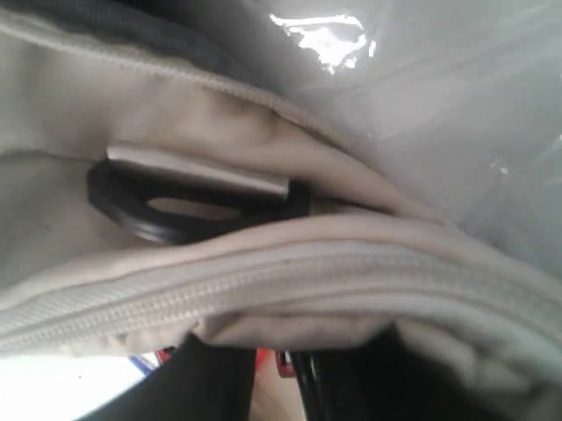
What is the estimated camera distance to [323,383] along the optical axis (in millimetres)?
70

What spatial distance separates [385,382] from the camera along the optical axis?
0.068 meters

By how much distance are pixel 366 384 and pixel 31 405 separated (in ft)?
0.951

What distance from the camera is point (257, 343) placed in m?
0.082

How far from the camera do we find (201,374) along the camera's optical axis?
7.1cm

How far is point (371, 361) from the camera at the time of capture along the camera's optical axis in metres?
0.075

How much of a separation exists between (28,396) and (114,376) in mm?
74

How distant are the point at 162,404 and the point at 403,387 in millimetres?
36

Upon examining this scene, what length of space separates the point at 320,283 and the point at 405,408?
0.028 m

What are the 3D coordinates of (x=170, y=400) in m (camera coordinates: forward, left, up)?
(0.062, 0.015, -0.030)

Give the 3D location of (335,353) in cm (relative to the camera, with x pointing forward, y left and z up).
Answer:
(7.9, -1.0, -3.0)

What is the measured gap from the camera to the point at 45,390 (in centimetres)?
27.1

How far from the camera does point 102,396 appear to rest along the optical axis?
0.255 m

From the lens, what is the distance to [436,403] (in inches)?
2.43

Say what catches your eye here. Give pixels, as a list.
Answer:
- black ring (150, 215)
